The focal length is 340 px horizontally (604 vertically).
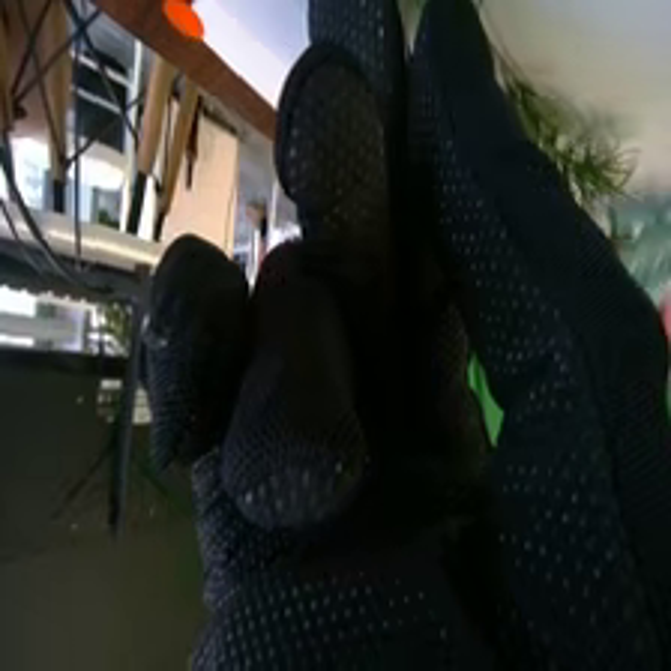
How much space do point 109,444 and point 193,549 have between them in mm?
178

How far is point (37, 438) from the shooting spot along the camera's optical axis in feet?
1.59

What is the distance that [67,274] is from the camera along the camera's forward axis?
461 mm

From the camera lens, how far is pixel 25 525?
470mm

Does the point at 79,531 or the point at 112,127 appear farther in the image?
the point at 112,127

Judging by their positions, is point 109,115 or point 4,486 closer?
point 4,486

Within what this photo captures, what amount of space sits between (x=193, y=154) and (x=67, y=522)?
64.29 inches

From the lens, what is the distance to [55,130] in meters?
0.81

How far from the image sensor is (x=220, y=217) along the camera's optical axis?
203.4cm

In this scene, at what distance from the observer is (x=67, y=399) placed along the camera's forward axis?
1.667ft

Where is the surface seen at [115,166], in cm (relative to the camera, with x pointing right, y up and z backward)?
(-142.3, 59.5, -213.6)

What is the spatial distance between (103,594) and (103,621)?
0.02 meters

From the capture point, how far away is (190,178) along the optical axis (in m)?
1.89

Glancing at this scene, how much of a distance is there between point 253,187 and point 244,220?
2.211 feet

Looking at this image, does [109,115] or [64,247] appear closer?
[64,247]

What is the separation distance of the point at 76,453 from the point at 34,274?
15.9cm

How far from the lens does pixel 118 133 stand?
2.52 metres

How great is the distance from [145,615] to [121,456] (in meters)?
0.16

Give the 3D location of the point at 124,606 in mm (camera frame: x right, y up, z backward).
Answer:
(-349, -251, -545)

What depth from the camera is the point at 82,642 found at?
0.51 m

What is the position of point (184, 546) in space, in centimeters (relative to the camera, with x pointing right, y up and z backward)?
(-28.0, -21.8, -60.9)
